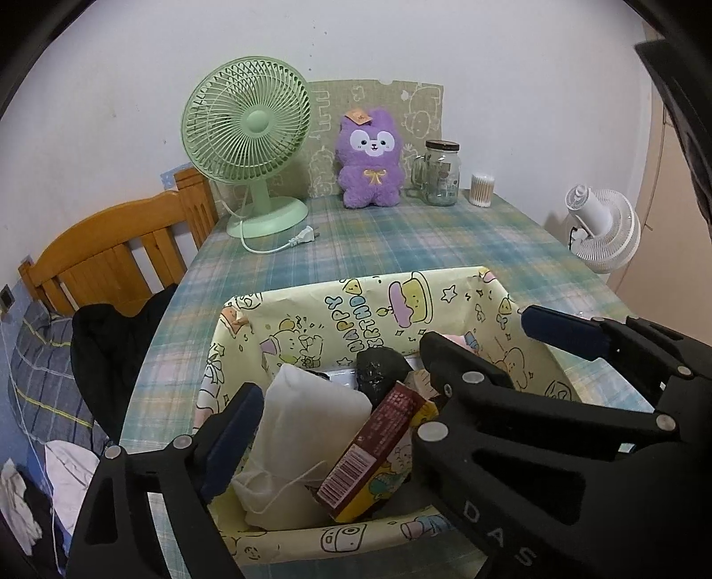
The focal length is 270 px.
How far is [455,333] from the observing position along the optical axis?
0.22 meters

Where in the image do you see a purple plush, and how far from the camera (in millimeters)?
(372, 161), 479 millimeters

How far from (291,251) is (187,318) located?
190mm

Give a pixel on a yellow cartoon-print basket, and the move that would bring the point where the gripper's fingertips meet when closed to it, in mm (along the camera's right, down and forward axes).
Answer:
(450, 292), offset (68, -49, 66)

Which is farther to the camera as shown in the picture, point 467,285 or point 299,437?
point 467,285

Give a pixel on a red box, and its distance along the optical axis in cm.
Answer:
(374, 450), 11.2 cm

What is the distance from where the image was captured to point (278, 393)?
12.6 cm

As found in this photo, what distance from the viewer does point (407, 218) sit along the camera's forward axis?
0.49 m

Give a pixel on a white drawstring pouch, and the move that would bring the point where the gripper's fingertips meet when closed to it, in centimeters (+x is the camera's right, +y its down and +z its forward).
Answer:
(312, 423), offset (-2.3, 2.0, -0.5)

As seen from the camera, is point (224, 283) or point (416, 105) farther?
point (416, 105)

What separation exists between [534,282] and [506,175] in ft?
1.55

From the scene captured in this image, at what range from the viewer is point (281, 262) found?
1.286 ft

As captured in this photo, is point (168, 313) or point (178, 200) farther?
point (178, 200)

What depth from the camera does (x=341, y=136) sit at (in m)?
0.48

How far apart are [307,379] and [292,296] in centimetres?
6.4

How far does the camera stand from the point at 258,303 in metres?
0.17

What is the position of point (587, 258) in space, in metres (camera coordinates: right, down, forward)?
(0.690, -0.163, 0.602)

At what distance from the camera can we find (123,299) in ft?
2.03

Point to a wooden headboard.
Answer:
(111,250)

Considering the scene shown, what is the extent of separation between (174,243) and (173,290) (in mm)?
136

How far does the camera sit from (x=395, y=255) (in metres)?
0.39

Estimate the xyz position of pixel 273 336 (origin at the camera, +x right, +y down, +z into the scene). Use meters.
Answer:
(-0.063, 0.018, 0.196)
